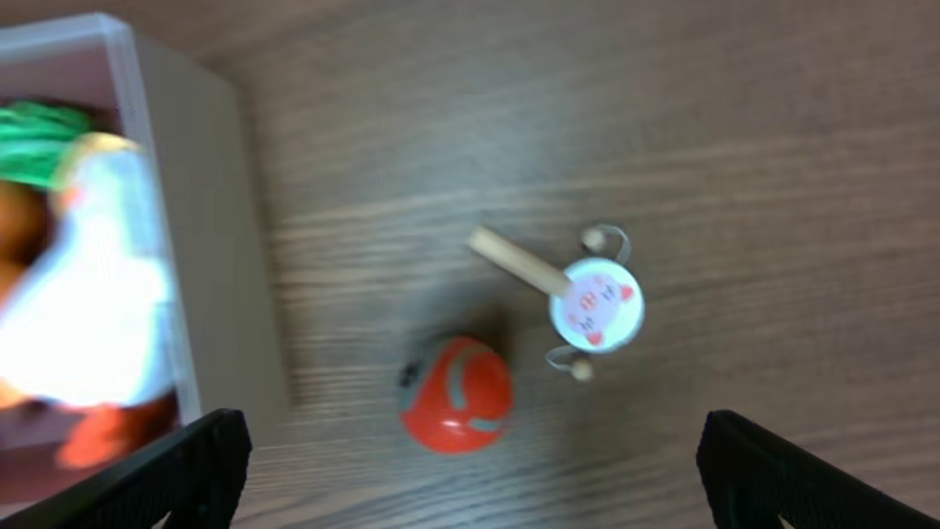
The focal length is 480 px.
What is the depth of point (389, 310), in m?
0.274
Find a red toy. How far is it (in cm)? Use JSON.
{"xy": [458, 387], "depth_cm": 21.7}
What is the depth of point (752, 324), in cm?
26.3
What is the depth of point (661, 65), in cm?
25.9
